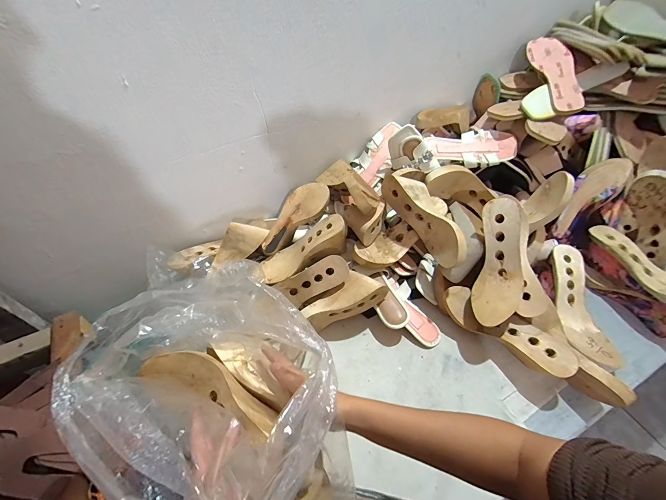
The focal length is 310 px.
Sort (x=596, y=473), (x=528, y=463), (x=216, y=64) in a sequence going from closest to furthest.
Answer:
1. (x=596, y=473)
2. (x=528, y=463)
3. (x=216, y=64)

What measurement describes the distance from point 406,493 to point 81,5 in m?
0.81

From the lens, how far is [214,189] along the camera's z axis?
68.0 cm

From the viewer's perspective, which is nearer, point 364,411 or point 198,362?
point 364,411

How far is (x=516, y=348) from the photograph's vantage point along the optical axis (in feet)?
1.82

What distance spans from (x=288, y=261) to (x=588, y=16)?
0.95 metres

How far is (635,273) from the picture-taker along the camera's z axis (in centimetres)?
60.8

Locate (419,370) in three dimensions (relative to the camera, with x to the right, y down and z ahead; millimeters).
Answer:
(164, 228, 586)

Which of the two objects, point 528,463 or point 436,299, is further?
point 436,299

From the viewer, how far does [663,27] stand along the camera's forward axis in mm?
760

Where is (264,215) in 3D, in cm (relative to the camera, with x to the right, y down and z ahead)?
(-17.5, -8.7, 78.8)

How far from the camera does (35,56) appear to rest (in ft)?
1.36

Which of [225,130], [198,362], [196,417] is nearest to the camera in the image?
[196,417]

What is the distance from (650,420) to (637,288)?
0.93m

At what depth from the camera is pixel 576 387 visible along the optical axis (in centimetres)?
54.3

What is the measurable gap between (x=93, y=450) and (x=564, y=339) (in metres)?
0.70

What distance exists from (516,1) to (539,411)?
2.725 feet

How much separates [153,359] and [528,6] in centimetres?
100.7

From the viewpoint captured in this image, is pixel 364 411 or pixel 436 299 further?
pixel 436 299

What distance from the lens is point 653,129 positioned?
765 mm

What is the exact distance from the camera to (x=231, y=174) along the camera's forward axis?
67.3 centimetres

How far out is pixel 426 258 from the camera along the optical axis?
70.9cm

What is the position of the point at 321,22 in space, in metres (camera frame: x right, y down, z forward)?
(-0.021, -0.403, 0.549)
